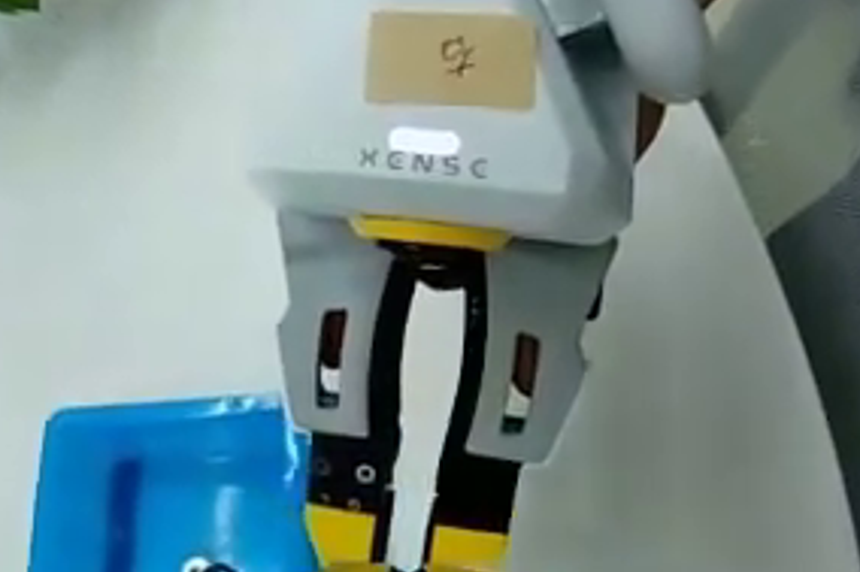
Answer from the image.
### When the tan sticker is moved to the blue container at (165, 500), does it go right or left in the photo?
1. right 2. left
2.

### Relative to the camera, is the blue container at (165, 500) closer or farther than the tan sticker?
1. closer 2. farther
2.

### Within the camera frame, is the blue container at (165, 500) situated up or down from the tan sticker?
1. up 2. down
2.

